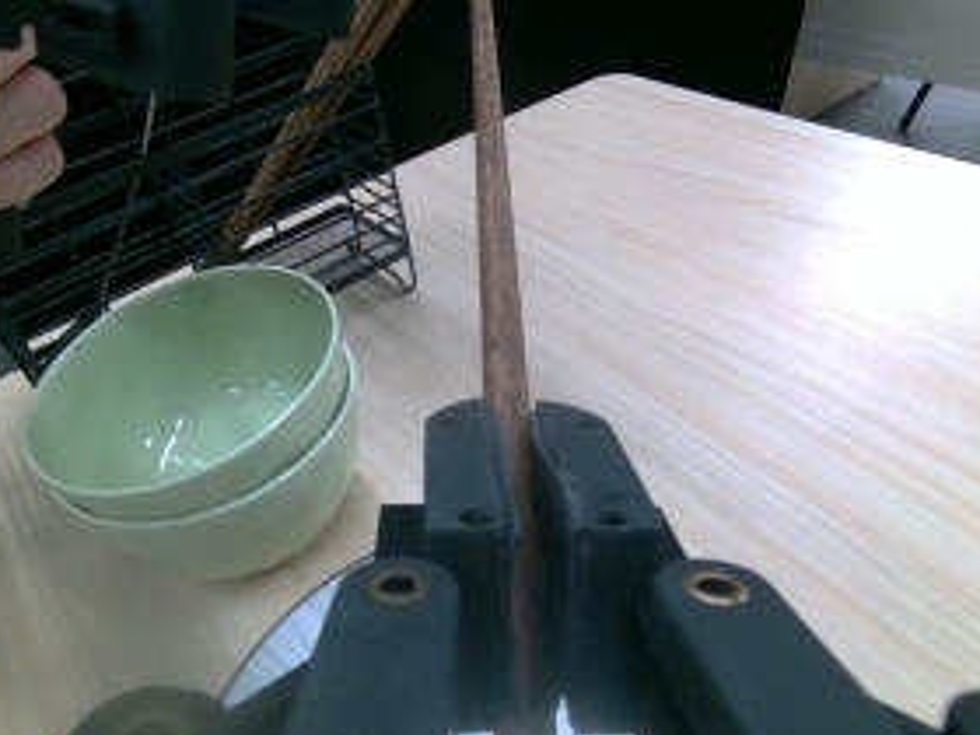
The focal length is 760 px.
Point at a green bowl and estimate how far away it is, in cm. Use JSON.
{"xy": [190, 393], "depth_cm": 33.7}
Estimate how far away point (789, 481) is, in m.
0.300
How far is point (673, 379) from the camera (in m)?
0.354
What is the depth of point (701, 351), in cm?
36.6
